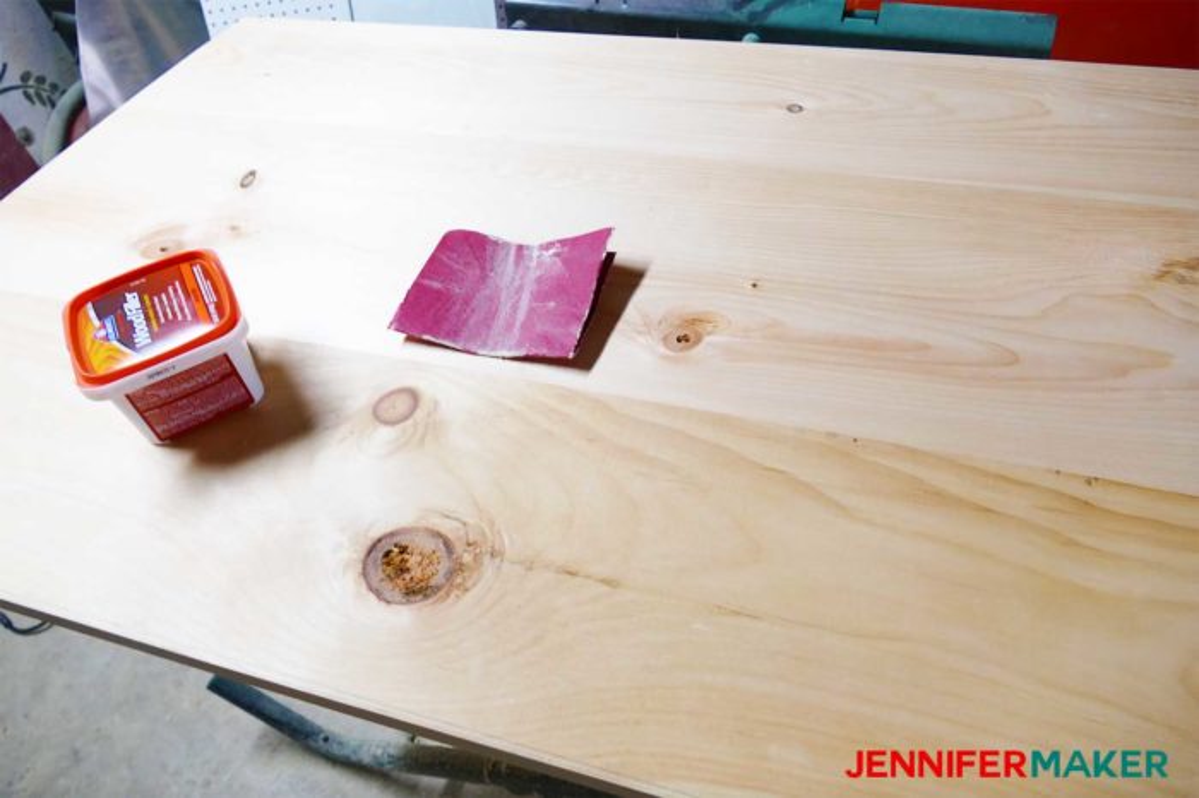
Q: Estimate depth: the wood knot @ (408, 565).
A: About 17.3 in.
Q: how far is the orange label @ (148, 315) from the wood filler container @ (165, 345) in real life
A: About 1.0 in.
Q: Find out if the orange label @ (148, 315) is farther than 10 in from the camera
Write 1 for yes and 0 for no.
A: 1
Q: Along the viewing direction, how far away is the point at (855, 516)?
A: About 17.1 in.
Q: The point at (213, 120) is further than the point at (425, 322) by how much?
A: About 6.9 in.
